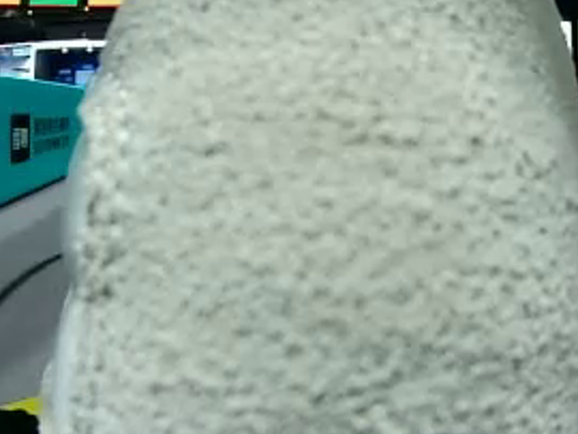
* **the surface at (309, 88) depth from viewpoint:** 0.052 metres.
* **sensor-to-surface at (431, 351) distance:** 0.046 metres.
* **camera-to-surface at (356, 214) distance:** 0.049 metres.
